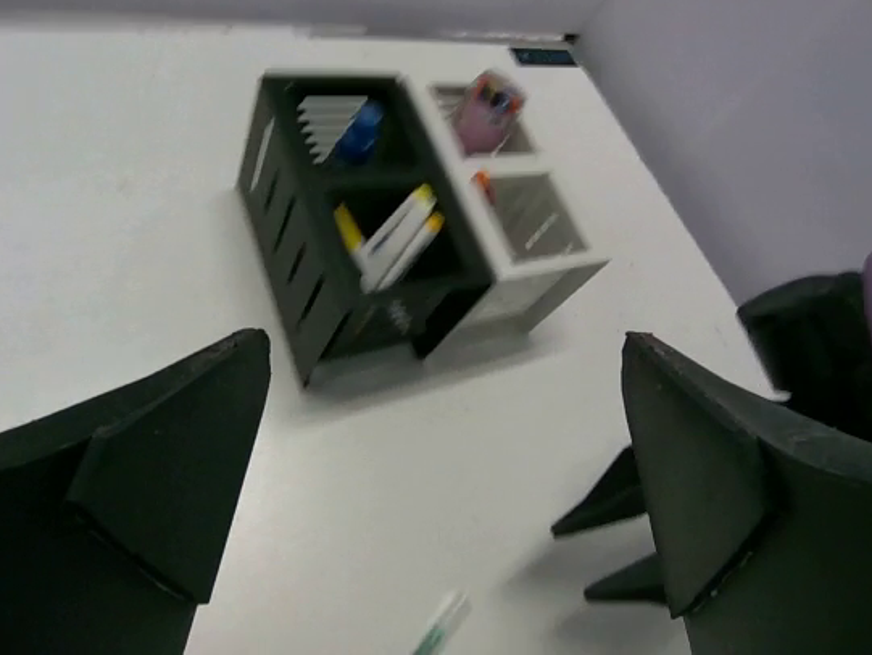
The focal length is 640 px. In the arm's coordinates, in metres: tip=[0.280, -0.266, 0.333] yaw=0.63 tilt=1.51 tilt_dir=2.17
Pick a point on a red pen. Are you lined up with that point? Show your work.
Red pen: at (481, 181)
Going straight down, the gripper lands at: (229, 572)
Offset right in the image ≈ 0.102 m
Offset up in the image ≈ 0.249 m
Image right, in the arm's axes = (cos(yaw), sin(yaw)) = (cos(0.63), sin(0.63)) = (0.808, 0.589)
Image up, in the arm's axes = (-sin(yaw), cos(yaw)) = (-0.589, 0.808)
Move = offset right × image right + offset up × image up = 0.102 × (0.808, 0.589) + 0.249 × (-0.589, 0.808) = (-0.064, 0.261) m
Target = tip + move = (0.280, -0.266) + (-0.064, 0.261) = (0.216, -0.005) m
Distance to move = √((-0.064)² + 0.261²) = 0.269 m
Lined up (within 0.02 m)? 0.269 ≥ 0.02, so no
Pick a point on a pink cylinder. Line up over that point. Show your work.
Pink cylinder: at (485, 115)
Going straight down, the gripper lands at: (229, 572)
Offset right in the image ≈ 0.104 m
Offset up in the image ≈ 0.315 m
Image right, in the arm's axes = (cos(yaw), sin(yaw)) = (cos(0.63), sin(0.63)) = (0.808, 0.589)
Image up, in the arm's axes = (-sin(yaw), cos(yaw)) = (-0.589, 0.808)
Move = offset right × image right + offset up × image up = 0.104 × (0.808, 0.589) + 0.315 × (-0.589, 0.808) = (-0.102, 0.316) m
Target = tip + move = (0.280, -0.266) + (-0.102, 0.316) = (0.178, 0.050) m
Distance to move = √((-0.102)² + 0.316²) = 0.332 m
Lined up before moving (within 0.02 m)? 0.332 ≥ 0.02, so no
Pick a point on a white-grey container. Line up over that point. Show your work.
White-grey container: at (518, 212)
Going straight down, the gripper lands at: (229, 572)
Offset right in the image ≈ 0.161 m
Offset up in the image ≈ 0.279 m
Image right, in the arm's axes = (cos(yaw), sin(yaw)) = (cos(0.63), sin(0.63)) = (0.808, 0.589)
Image up, in the arm's axes = (-sin(yaw), cos(yaw)) = (-0.589, 0.808)
Move = offset right × image right + offset up × image up = 0.161 × (0.808, 0.589) + 0.279 × (-0.589, 0.808) = (-0.034, 0.320) m
Target = tip + move = (0.280, -0.266) + (-0.034, 0.320) = (0.246, 0.054) m
Distance to move = √((-0.034)² + 0.320²) = 0.322 m
Lined up before moving (within 0.02 m)? 0.322 ≥ 0.02, so no
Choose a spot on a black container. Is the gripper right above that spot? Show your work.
Black container: at (340, 228)
Going straight down, the gripper lands at: (229, 572)
Offset right in the image ≈ 0.011 m
Offset up in the image ≈ 0.184 m
Image right, in the arm's axes = (cos(yaw), sin(yaw)) = (cos(0.63), sin(0.63)) = (0.808, 0.589)
Image up, in the arm's axes = (-sin(yaw), cos(yaw)) = (-0.589, 0.808)
Move = offset right × image right + offset up × image up = 0.011 × (0.808, 0.589) + 0.184 × (-0.589, 0.808) = (-0.099, 0.155) m
Target = tip + move = (0.280, -0.266) + (-0.099, 0.155) = (0.181, -0.111) m
Distance to move = √((-0.099)² + 0.155²) = 0.184 m
Lined up (within 0.02 m)? 0.184 ≥ 0.02, so no
